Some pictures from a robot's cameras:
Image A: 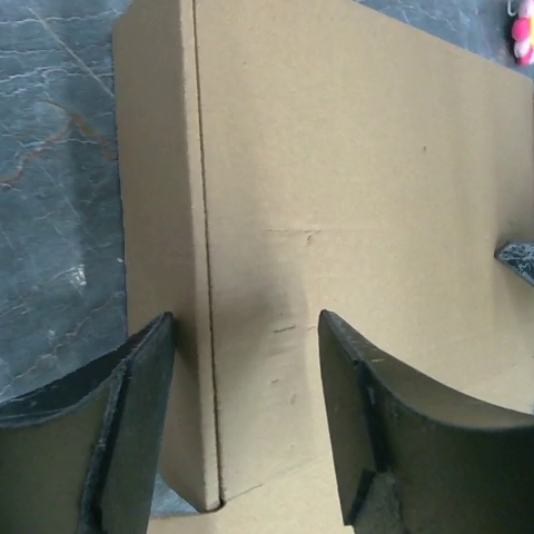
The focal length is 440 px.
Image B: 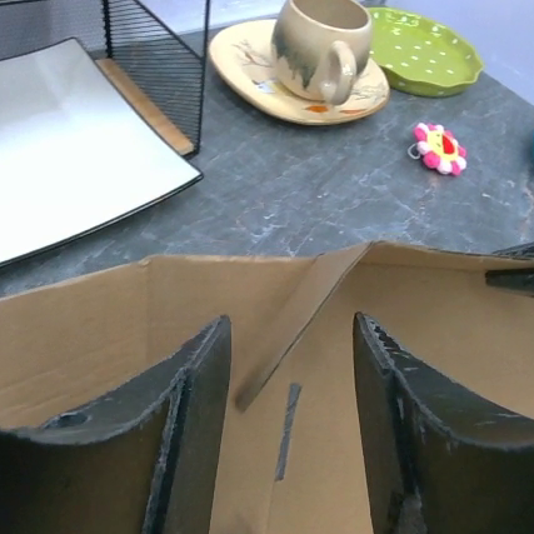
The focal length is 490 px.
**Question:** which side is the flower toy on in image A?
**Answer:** right

